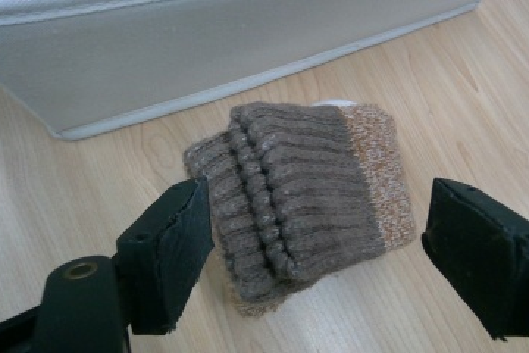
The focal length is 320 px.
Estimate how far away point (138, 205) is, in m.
0.20
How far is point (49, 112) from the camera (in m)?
0.17
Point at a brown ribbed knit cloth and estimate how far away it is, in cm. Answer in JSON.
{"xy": [300, 166], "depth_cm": 14.5}
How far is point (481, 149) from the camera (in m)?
0.28
